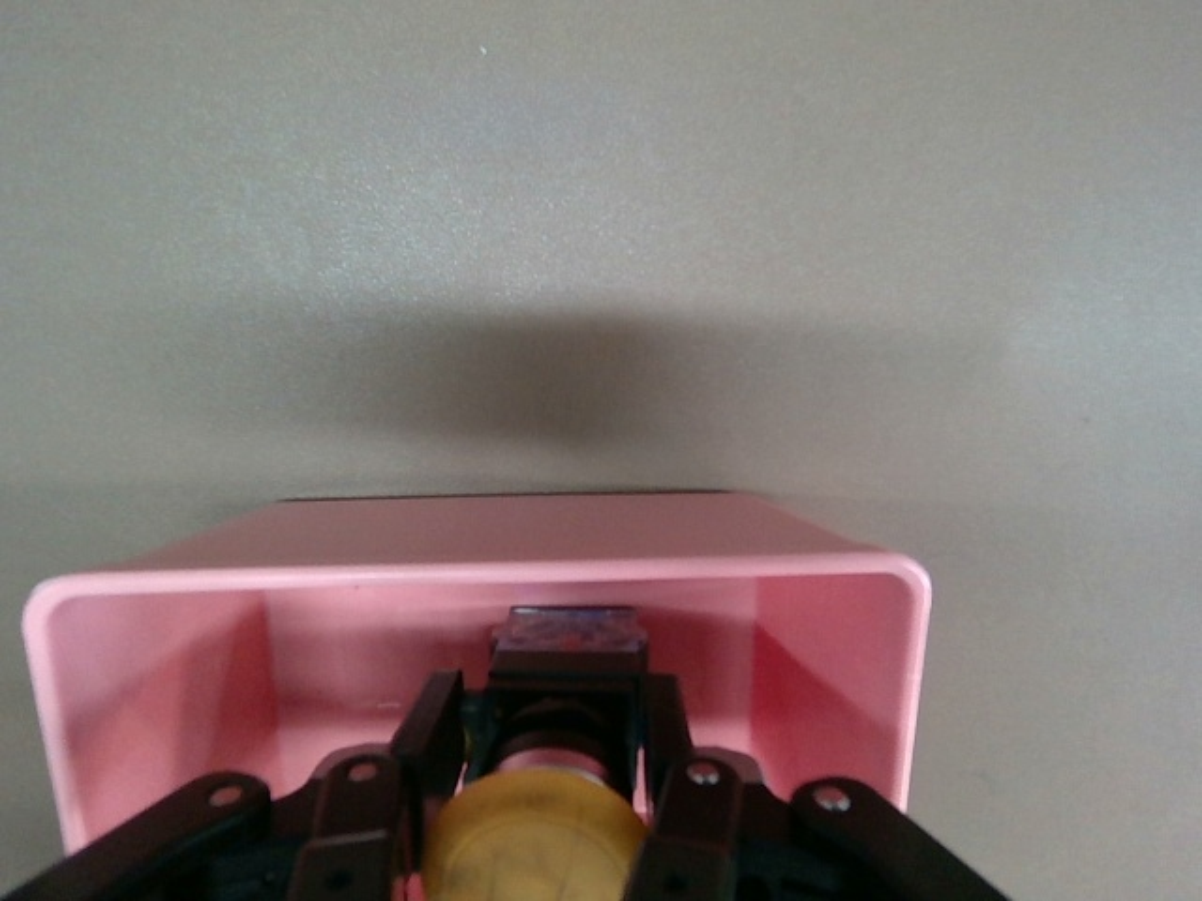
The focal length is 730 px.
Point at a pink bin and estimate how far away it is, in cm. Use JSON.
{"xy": [269, 642], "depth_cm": 18.2}
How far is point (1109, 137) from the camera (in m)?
0.182
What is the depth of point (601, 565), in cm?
11.7
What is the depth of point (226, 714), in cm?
16.1
